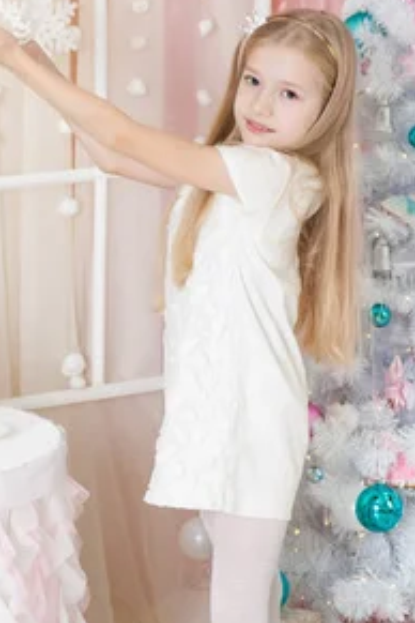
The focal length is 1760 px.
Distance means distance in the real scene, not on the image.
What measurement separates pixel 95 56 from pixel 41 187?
0.26 metres

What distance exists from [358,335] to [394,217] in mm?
323

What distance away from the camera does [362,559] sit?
10.3 feet

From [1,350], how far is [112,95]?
52 cm

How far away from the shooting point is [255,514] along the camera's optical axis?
272cm

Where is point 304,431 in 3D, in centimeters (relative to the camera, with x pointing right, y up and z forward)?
(15, -19, 277)

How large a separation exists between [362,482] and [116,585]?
68cm

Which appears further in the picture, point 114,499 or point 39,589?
point 114,499

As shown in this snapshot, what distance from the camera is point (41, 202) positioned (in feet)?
10.8

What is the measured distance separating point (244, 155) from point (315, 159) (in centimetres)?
16

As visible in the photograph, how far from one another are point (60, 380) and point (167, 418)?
641 mm

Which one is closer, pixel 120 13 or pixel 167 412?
pixel 167 412

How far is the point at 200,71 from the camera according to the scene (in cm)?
346

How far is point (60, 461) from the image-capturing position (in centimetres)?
266

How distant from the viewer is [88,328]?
133 inches

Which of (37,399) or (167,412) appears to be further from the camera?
(37,399)

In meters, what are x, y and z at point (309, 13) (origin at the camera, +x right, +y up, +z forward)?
(0.16, 0.47, 2.78)

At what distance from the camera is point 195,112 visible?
3.46 meters

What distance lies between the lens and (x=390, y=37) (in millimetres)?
3076

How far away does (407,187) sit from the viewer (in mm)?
3130

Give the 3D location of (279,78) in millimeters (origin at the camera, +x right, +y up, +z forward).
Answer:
(111, 363, 2736)
